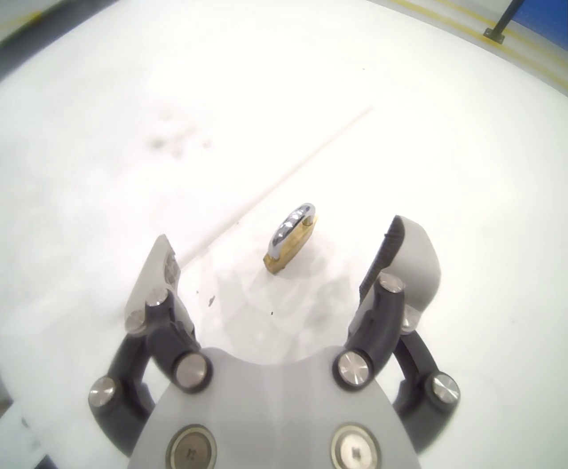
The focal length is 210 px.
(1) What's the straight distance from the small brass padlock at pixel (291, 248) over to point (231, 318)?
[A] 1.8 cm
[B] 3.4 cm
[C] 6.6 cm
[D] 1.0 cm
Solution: C
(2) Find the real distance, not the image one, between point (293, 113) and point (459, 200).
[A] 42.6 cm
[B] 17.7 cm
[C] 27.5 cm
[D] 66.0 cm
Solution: B
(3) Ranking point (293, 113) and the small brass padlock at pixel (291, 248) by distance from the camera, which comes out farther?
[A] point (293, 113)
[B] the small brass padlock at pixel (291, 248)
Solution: A
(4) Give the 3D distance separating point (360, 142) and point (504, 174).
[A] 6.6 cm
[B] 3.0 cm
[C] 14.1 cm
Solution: C
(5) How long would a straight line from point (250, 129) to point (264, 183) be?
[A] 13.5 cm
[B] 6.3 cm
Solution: B
